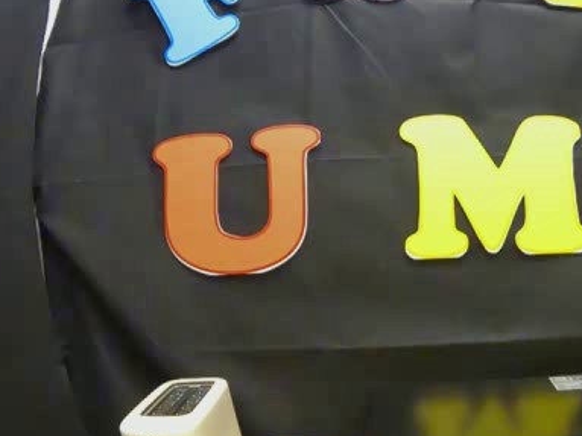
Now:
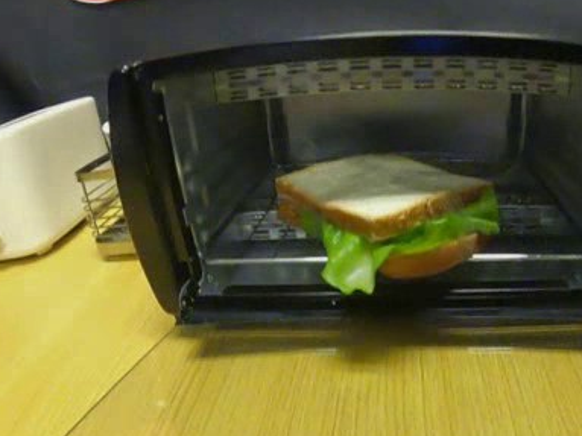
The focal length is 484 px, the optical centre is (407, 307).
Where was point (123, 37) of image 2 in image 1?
[234, 313]
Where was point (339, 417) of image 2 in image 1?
out of view
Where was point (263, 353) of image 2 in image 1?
out of view
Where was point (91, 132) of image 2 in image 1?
[228, 405]
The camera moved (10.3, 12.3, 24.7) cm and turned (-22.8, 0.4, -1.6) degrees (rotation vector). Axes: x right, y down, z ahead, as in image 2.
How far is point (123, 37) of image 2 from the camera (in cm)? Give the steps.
In image 1: (234, 313)
Lens distortion: too large to triangulate
Estimated depth ≈ 49.9 cm
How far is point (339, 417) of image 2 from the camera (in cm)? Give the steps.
In image 1: out of view, so can't triangulate
Estimated depth ≈ 24.3 cm
